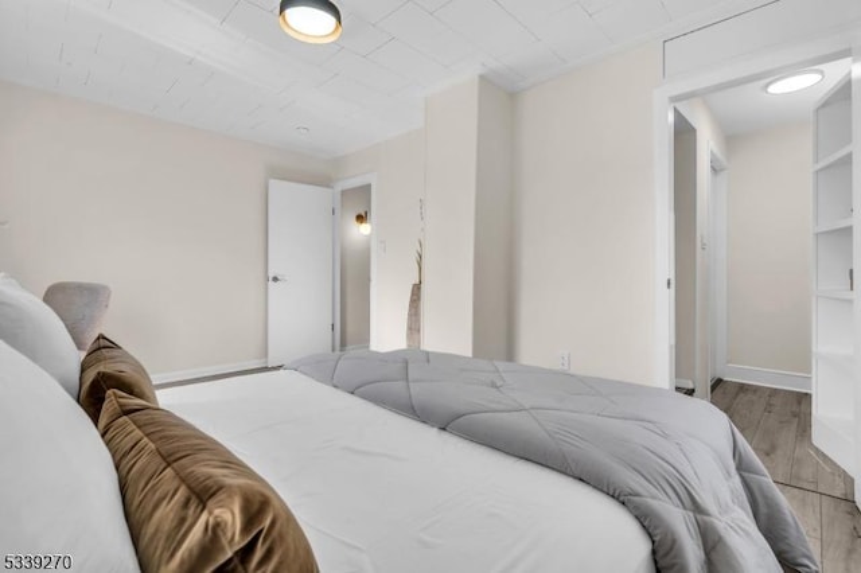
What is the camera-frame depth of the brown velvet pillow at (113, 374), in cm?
88.7
